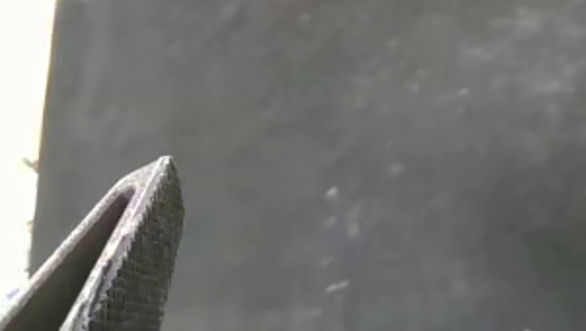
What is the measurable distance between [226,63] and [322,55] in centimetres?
7.1

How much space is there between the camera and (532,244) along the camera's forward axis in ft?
1.11

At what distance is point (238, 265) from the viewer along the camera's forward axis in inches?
15.35

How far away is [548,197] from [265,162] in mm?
178

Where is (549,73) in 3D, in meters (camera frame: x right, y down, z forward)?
(0.161, -0.058, 0.381)

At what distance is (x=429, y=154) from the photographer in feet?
1.25

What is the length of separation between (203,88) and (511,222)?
23.4 cm

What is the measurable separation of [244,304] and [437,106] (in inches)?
6.75

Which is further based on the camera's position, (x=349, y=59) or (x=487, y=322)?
(x=349, y=59)

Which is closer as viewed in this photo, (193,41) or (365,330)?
(365,330)

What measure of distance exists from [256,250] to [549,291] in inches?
6.88

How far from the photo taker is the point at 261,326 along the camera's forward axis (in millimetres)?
369

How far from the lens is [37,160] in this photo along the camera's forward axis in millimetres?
476

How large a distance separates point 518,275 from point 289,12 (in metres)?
0.25

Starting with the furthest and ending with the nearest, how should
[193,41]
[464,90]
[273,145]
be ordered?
[193,41]
[273,145]
[464,90]

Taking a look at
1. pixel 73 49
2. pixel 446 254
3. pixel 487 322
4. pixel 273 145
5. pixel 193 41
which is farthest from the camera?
pixel 73 49

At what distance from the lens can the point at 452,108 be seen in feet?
1.28

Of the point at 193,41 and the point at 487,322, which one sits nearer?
the point at 487,322

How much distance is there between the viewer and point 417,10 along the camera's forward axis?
432 mm

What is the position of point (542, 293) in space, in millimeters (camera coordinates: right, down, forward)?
(136, 69, 326)

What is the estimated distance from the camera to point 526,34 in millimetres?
397

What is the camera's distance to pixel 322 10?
458mm

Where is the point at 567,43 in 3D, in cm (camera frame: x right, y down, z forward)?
(17.5, -7.7, 38.5)
